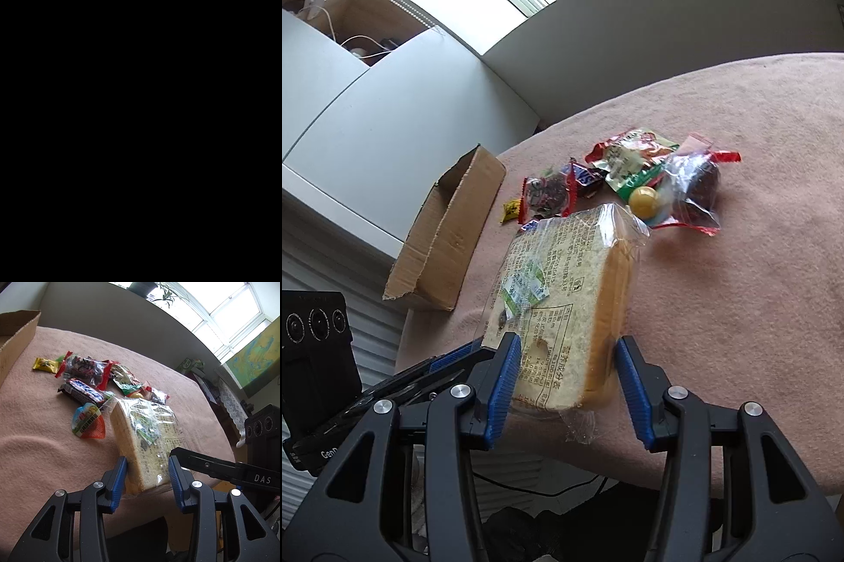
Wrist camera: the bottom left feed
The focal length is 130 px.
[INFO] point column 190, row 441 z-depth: 11 inches
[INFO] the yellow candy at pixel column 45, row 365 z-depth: 6 inches
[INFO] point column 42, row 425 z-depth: 5 inches
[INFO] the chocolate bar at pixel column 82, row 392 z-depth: 6 inches
